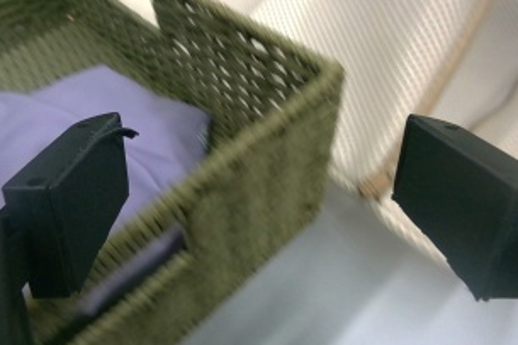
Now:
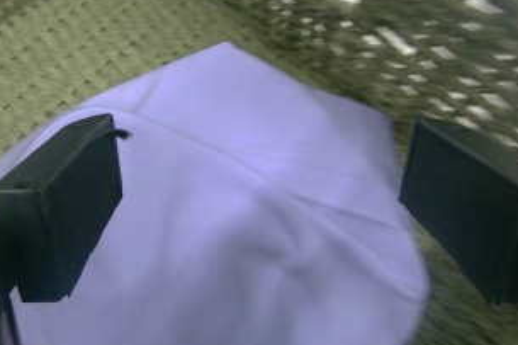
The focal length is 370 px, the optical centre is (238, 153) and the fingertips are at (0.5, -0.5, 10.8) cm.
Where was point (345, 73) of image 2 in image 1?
[177, 83]
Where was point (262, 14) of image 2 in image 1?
[138, 56]
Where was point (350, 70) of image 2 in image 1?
[179, 80]
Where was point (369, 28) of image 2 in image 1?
[170, 42]
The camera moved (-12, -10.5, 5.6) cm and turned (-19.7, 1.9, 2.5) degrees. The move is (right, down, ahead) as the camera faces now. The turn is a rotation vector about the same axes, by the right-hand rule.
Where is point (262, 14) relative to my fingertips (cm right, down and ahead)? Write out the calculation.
Same point in image 1: (138, 56)
Lens distortion: small
With the camera's turn undone = (138, 56) rotated by (19.7, -1.9, -2.5) degrees = (98, -96)
Shift in x = 98 - 262 = -164 px
Pixels from centre = 98 - 238 = -140 px
Depth = (focal length · move right - pixels from centre · move ahead) / shift = (370 · (-12) - (-140) · 5.6) / (-164) = (-4440 - (-784)) / (-164) = -3656 / (-164) = 22.3 cm
Right of the camera = (x - centre x) · depth / focal length = (262 - 238) · 22.3 / 370 = 1.4 cm
Down from the camera = (y - centre y) · depth / focal length = (14 - 153) · 22.3 / 370 = -8.4 cm
Offset = (right, down, depth) - fingertips = (1.4, -8.4, 22.3) - (0.5, -0.5, 10.8) = (0.9, -7.9, 11.5) cm
Would closing now pinch that exact spot? no
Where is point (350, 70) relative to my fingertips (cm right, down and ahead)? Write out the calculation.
Same point in image 1: (179, 80)
Lens distortion: small
With the camera's turn undone = (179, 80) rotated by (19.7, -1.9, -2.5) degrees = (150, -66)
Shift in x = 150 - 350 = -200 px
Pixels from centre = 150 - 238 = -88 px
Depth = (focal length · move right - pixels from centre · move ahead) / shift = (370 · (-12) - (-88) · 5.6) / (-200) = (-4440 - (-492.8)) / (-200) = -3947.2 / (-200) = 19.7 cm
Right of the camera = (x - centre x) · depth / focal length = (350 - 238) · 19.7 / 370 = 6.0 cm
Down from the camera = (y - centre y) · depth / focal length = (70 - 153) · 19.7 / 370 = -4.4 cm
Offset = (right, down, depth) - fingertips = (6.0, -4.4, 19.7) - (0.5, -0.5, 10.8) = (5.5, -3.9, 8.9) cm
Would closing now pinch that exact spot? no
